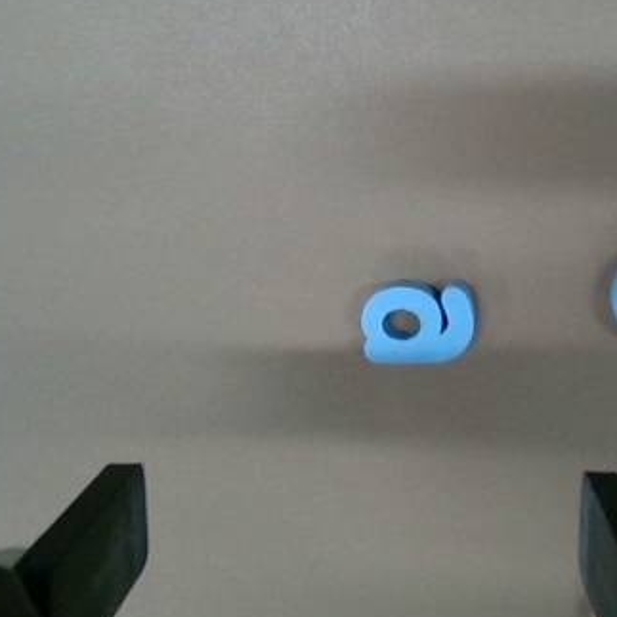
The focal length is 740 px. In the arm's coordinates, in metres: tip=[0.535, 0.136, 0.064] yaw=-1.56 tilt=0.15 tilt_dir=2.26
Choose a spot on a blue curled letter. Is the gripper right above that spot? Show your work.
Blue curled letter: pixel (446, 314)
Where the gripper would land: (404, 383)
Error right in the image ≈ 0.013 m
Error up in the image ≈ 0.024 m
Image right, in the arm's axes = (cos(yaw), sin(yaw)) = (cos(-1.56), sin(-1.56)) = (0.011, -1.000)
Image up, in the arm's axes = (-sin(yaw), cos(yaw)) = (1.000, 0.011)
Move = error right × image right + error up × image up = 0.013 × (0.011, -1.000) + 0.024 × (1.000, 0.011) = (0.024, -0.013) m
New position = tip + move = (0.535, 0.136) + (0.024, -0.013) = (0.559, 0.123) m
Distance to move = √(0.024² + (-0.013)²) = 0.027 m
Lined up (within 0.02 m)? 0.027 ≥ 0.02, so no
